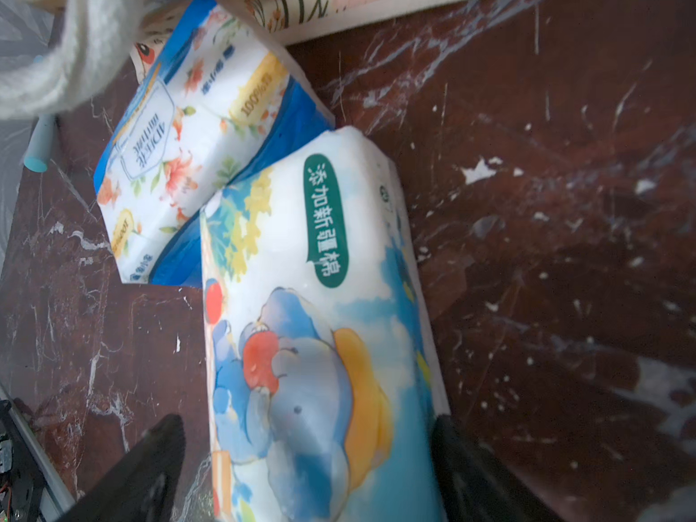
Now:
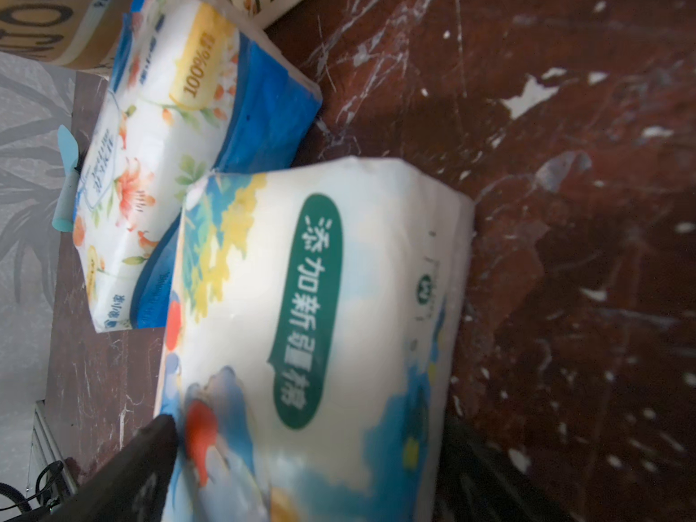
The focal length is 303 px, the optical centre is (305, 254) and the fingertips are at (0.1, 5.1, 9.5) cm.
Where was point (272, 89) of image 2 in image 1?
[302, 117]
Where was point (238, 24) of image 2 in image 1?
[290, 69]
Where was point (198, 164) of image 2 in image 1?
[235, 163]
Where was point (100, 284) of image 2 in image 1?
[133, 244]
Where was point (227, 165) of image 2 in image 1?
[255, 167]
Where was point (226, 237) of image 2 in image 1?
[252, 211]
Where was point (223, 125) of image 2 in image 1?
[261, 138]
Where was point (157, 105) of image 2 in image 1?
[216, 115]
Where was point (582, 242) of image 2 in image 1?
[491, 274]
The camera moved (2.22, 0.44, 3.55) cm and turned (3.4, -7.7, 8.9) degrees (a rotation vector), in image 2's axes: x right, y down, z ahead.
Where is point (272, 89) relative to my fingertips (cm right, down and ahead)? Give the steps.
Match in image 1: (302, 117)
Lens distortion: small
With the camera's turn undone = (302, 117) rotated by (-3.4, 7.7, -8.9) degrees = (323, 137)
Parallax in x = 323 − 272 = 51 px
Pixels from centre = 323 − 305 = 18 px
Depth = (focal length × move right − pixels from centre × move ahead) / parallax = (303 × 2.22 − 18 × 3.55) / 51 = (672.66 − 63.9) / 51 = 608.76 / 51 = 11.9 cm
Right of the camera ≈ -1.3 cm
Down from the camera ≈ -6.1 cm
Offset = (right, down, depth) − fingertips = (-1.3, -6.1, 11.9) − (0.1, 5.1, 9.5) = (-1.4, -11.2, 2.4) cm
Between the fingers? no
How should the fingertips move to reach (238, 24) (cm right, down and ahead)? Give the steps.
Match in image 1: (290, 69)
Lens distortion: small
With the camera's turn undone = (290, 69) rotated by (-3.4, 7.7, -8.9) degrees = (304, 95)
Parallax in y = 95 − 24 = 71 px
Pixels from centre = 95 − 254 = -159 px
Depth = (focal length × move down − pixels from centre × move ahead) / parallax = (303 × 0.44 − (-159) × 3.55) / 71 = (133.32 − (-564.45)) / 71 = 697.77 / 71 = 9.8 cm
Right of the camera ≈ -2.2 cm
Down from the camera ≈ -7.0 cm
Offset = (right, down, depth) − fingertips = (-2.2, -7.0, 9.8) − (0.1, 5.1, 9.5) = (-2.3, -12.1, 0.3) cm
Between the fingers? no
